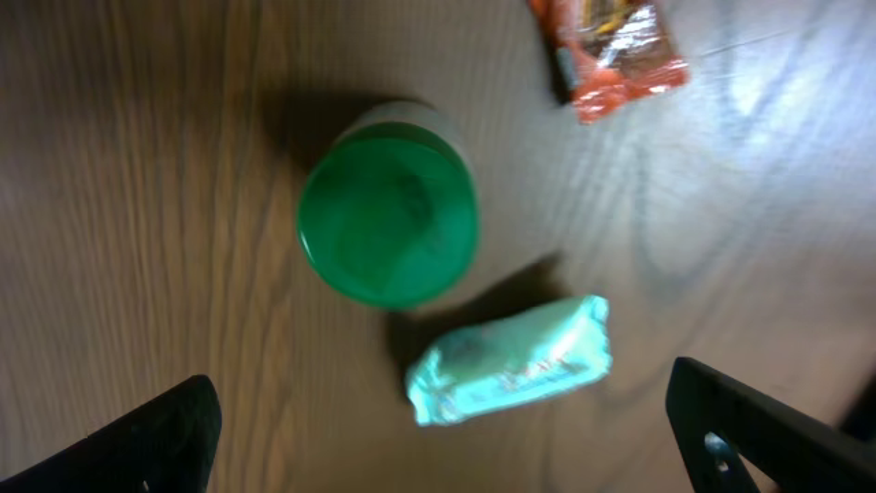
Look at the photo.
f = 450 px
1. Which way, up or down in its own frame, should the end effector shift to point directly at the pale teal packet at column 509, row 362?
down
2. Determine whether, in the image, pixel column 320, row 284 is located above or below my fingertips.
above
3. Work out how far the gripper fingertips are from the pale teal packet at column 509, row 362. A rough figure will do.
15 centimetres
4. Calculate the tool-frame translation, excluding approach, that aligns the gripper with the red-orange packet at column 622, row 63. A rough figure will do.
right by 8 centimetres / up by 6 centimetres
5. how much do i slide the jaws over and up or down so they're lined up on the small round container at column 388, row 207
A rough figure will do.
left by 2 centimetres / up by 2 centimetres
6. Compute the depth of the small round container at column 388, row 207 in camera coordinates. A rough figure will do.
15 centimetres
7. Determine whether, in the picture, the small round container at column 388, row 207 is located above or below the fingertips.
above
